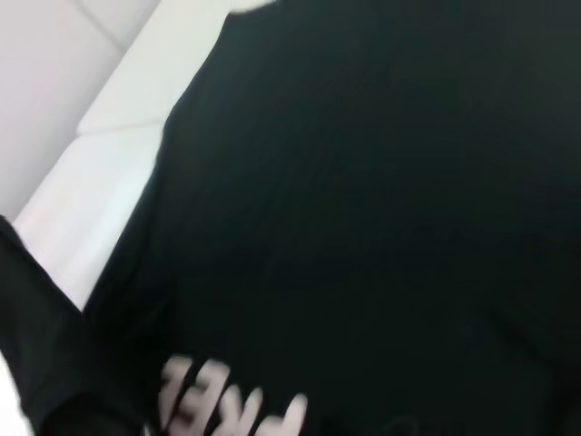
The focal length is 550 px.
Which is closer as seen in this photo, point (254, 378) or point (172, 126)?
point (254, 378)

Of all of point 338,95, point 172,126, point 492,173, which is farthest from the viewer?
point 172,126

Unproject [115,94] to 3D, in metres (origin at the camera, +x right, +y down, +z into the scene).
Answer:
(-0.282, -0.196, 0.866)

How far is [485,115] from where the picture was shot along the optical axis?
381 millimetres

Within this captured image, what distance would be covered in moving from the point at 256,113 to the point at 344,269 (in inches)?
9.64

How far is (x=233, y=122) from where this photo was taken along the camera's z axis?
57.8 centimetres

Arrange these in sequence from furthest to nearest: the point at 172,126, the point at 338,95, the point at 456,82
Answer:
the point at 172,126 → the point at 338,95 → the point at 456,82

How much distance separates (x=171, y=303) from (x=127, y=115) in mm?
414

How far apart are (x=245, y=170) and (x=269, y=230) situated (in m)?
0.091

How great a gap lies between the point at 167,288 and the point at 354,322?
199mm

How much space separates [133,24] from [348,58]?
605mm

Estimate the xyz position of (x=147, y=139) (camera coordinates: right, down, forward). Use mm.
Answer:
(-189, -103, 704)

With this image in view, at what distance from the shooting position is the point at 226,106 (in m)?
0.605

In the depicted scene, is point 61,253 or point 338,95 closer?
point 338,95

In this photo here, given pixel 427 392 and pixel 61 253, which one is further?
pixel 61 253

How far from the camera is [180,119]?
0.660 metres

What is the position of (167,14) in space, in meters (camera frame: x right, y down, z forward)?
(-0.217, -0.346, 0.936)

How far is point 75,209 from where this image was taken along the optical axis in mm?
709

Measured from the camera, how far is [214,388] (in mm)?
381

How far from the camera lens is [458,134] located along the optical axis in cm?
38.5

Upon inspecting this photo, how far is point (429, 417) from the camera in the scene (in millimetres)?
285

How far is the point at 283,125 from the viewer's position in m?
0.520

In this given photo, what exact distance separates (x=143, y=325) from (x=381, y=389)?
233mm
